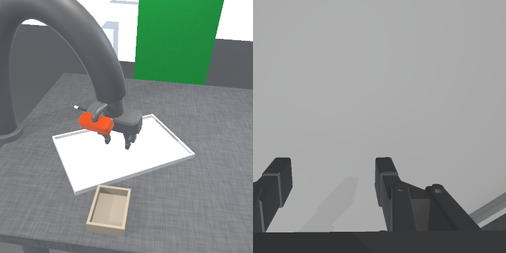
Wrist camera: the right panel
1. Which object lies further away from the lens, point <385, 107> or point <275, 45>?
point <385, 107>
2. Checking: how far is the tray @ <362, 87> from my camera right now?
117mm
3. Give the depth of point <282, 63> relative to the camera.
107mm
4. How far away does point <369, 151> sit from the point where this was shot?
136mm
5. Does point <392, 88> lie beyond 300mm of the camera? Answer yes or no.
no
